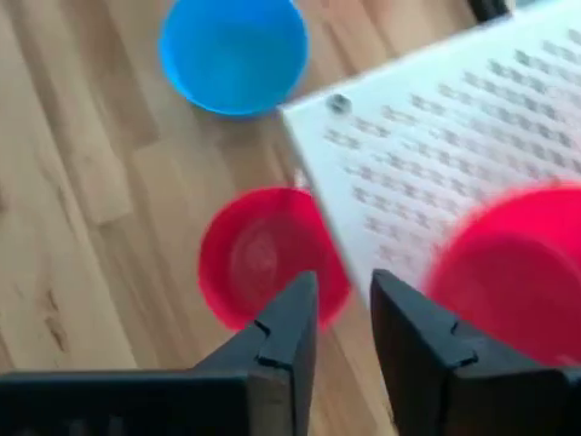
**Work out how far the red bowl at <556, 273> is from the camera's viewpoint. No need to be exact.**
Approx. 0.18 meters

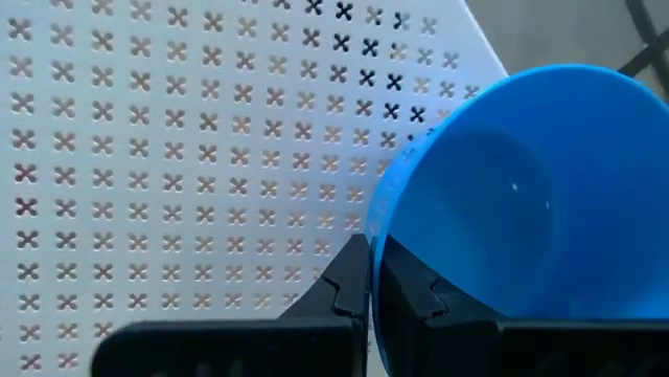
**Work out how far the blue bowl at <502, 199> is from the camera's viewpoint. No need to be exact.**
Approx. 0.16 meters

